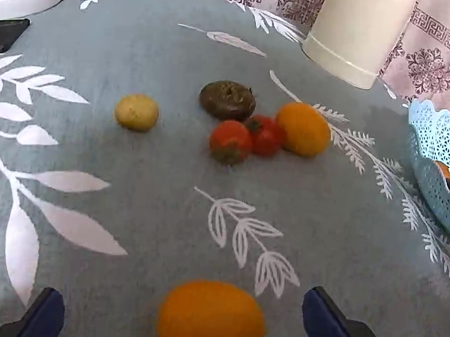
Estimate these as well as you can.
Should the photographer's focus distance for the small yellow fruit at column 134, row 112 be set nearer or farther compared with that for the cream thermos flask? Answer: Nearer
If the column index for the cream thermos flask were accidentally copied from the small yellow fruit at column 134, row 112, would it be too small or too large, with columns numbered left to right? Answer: Too small
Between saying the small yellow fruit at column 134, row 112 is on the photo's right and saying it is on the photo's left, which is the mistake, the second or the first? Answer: The first
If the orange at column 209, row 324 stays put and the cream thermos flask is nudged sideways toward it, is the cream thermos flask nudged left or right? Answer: Left
